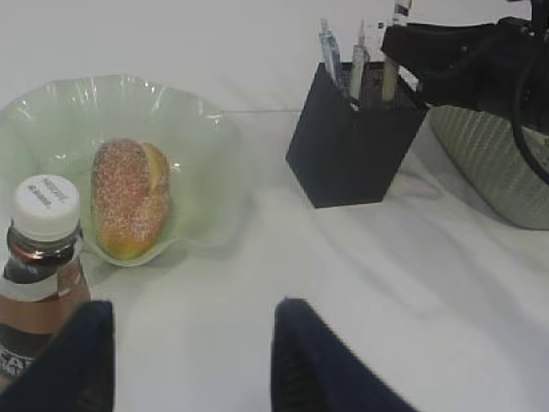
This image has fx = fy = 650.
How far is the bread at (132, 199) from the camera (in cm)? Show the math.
Physical size ≈ 5.9 cm
Edge pixels: (91, 199), (169, 199)
Size in the image = 169 - 91 = 78 px
Distance = focal length × physical size / size in the image = 650 × 5.9 / 78 = 49.2 cm
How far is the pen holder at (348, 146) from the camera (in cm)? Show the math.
Physical size ≈ 13.4 cm
Edge pixels: (328, 206), (382, 64)
Size in the image = √((382 - 328)² + (206 - 64)²) = 152 px
Distance = focal length × physical size / size in the image = 650 × 13.4 / 152 = 57.3 cm
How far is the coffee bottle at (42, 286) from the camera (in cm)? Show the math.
Physical size ≈ 4.7 cm
Edge pixels: (2, 278), (88, 296)
Size in the image = √((88 - 2)² + (296 - 278)²) = 88 px
Distance = focal length × physical size / size in the image = 650 × 4.7 / 88 = 34.7 cm
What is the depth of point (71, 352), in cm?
9.6
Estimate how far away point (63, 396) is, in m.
0.09
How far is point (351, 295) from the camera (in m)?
0.52
